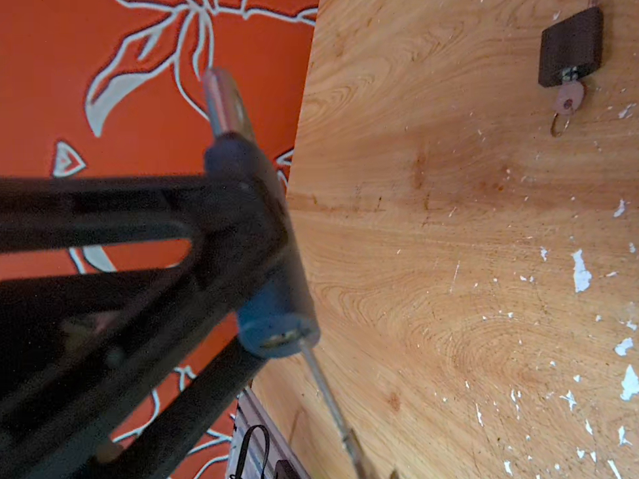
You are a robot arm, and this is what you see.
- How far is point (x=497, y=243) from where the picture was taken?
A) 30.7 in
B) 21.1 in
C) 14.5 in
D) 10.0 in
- D)
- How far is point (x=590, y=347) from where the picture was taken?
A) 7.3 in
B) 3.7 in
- A)
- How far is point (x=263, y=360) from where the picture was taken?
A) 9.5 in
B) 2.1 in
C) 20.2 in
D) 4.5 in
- D)
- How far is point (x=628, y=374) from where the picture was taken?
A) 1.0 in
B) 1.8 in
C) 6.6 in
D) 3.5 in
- C)
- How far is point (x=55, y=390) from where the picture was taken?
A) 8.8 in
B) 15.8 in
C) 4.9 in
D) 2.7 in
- D)
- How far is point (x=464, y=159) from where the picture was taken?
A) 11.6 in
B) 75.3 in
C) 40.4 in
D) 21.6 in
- A)
